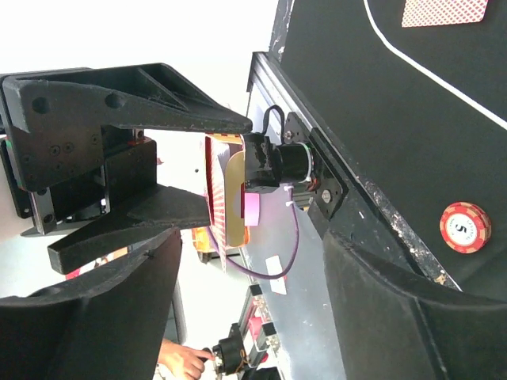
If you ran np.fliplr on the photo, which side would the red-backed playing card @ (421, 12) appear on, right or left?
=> Left.
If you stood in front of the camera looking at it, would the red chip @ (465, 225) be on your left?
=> Yes.
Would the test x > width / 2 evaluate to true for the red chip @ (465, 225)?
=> Yes.
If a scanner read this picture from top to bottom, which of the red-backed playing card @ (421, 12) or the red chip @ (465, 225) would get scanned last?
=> The red chip.
